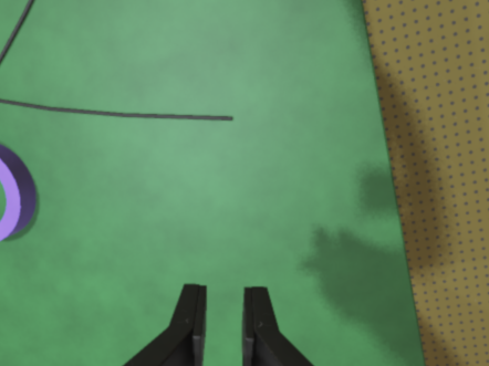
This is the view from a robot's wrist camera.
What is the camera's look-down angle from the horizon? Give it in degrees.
76°
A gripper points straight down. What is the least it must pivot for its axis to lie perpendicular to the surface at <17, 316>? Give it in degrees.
0°
